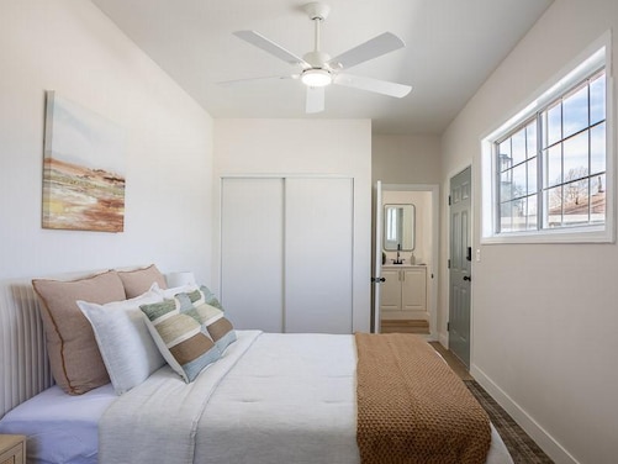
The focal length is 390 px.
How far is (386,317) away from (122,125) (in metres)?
4.77

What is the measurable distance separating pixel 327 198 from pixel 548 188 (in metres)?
2.28

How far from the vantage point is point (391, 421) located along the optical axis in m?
1.46

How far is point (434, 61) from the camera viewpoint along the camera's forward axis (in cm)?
285

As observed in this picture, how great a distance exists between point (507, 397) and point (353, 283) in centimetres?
188

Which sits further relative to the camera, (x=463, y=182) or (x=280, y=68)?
(x=463, y=182)

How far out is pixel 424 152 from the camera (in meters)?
4.85

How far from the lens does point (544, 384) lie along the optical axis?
221cm

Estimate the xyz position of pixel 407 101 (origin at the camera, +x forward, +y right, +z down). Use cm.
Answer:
(370, 96, -125)

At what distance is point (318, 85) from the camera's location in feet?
7.53

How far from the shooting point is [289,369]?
2.01m

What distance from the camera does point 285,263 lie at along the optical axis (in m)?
4.30

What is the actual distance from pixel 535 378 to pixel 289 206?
281 centimetres

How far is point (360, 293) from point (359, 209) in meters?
0.91

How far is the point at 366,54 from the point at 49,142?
1643mm

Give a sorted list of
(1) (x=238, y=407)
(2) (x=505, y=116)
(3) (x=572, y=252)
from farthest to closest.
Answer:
(2) (x=505, y=116)
(3) (x=572, y=252)
(1) (x=238, y=407)

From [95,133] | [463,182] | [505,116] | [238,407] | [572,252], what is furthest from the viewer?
[463,182]

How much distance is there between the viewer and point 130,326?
1.82 meters

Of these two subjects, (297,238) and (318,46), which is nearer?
(318,46)

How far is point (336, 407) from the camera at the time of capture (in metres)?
1.58

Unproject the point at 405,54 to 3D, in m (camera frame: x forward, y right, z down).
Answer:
(2.76, 0.70, -1.27)

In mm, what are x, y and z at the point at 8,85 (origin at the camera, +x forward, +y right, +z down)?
(1746, -1295, -631)

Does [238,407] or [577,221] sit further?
[577,221]
